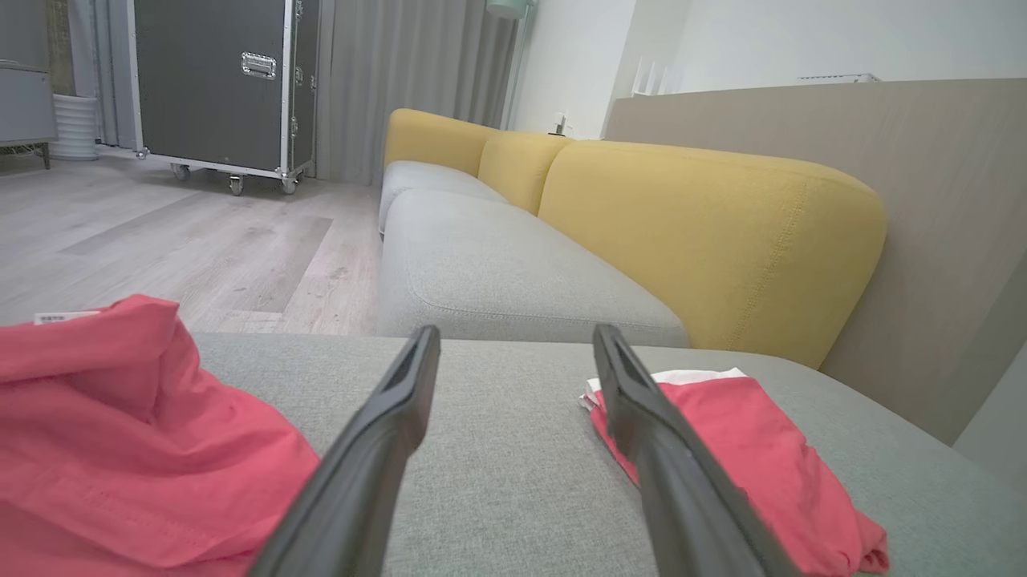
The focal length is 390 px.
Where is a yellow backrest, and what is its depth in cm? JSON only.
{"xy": [743, 233], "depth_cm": 73.6}
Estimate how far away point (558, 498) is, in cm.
23.8
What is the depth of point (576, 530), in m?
0.22
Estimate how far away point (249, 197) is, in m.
2.16
